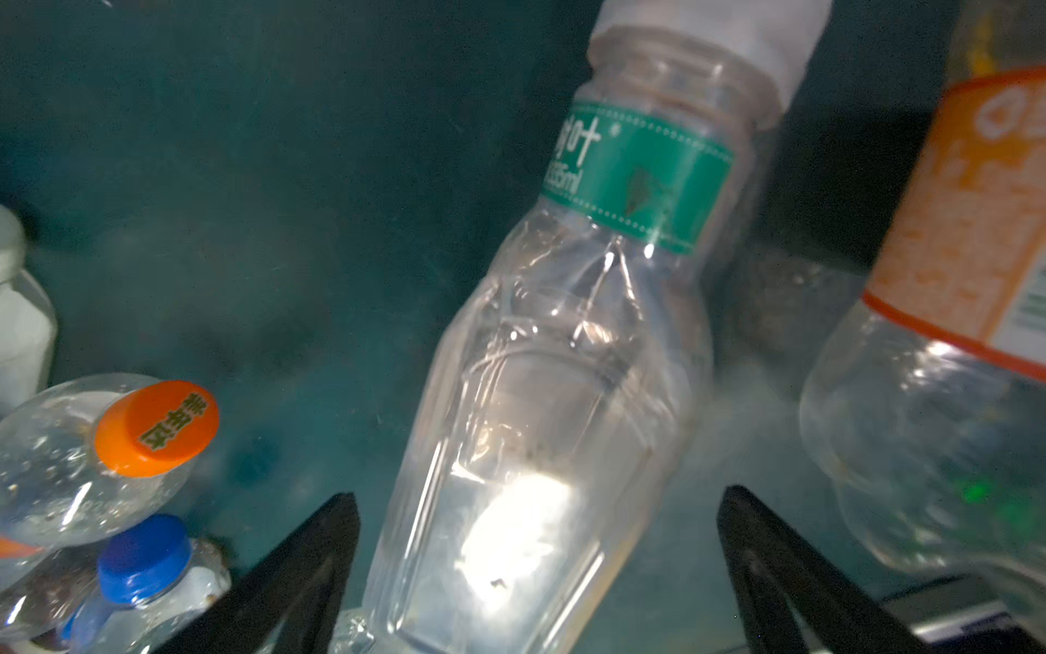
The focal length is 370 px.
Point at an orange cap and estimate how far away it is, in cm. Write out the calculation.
Location: (158, 428)
Edge pixels: (137, 390), (175, 466)
Apparent size = sqrt((175 - 137)**2 + (466 - 390)**2) = 85 px
True size ~ 2.9 cm
Depth = focal length * true size / apparent size = 370 * 2.9 / 85 = 12.6 cm
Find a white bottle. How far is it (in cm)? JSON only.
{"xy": [568, 391], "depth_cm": 7.0}
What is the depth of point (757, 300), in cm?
10.9
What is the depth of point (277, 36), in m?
0.11
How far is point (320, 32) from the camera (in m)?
0.11
